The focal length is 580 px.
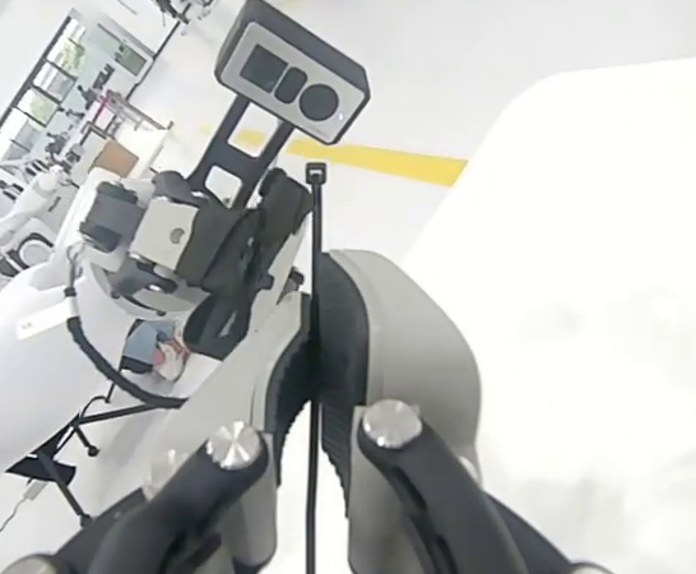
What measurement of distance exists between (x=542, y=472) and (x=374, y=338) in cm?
29.0

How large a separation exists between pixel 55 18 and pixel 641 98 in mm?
6961

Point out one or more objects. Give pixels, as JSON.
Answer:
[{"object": "thin black plastic zip tie", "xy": [311, 501]}]

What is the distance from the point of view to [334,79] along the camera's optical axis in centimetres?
25.9

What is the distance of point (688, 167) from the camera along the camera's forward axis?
0.397 m

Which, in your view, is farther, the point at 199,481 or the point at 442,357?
the point at 442,357

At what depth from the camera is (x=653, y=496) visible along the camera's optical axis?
299 mm

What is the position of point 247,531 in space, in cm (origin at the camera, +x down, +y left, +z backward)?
(3.6, 1.5, -8.3)

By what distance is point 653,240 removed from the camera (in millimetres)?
384

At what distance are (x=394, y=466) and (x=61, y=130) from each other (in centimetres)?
669.8

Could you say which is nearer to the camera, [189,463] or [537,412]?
[189,463]

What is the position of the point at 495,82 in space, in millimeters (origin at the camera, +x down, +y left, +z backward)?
(-685, -484, -1937)

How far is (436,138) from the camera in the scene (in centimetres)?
204.0

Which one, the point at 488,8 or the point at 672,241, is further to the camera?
the point at 488,8

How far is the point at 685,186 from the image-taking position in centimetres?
39.0

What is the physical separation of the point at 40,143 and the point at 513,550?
22.109ft

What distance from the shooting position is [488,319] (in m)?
0.448

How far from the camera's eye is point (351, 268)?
112 millimetres
